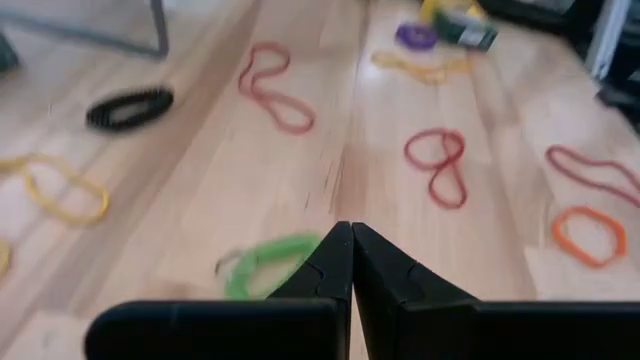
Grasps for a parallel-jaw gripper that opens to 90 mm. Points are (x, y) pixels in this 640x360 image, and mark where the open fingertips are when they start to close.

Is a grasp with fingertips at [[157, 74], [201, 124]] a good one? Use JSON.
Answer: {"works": false, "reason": "slips"}

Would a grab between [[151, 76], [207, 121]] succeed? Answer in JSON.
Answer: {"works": false, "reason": "slips"}

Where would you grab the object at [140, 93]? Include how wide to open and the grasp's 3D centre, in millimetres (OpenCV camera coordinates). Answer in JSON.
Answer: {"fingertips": [[108, 95], [160, 128]], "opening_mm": 55, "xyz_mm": [-140, -53, 240]}

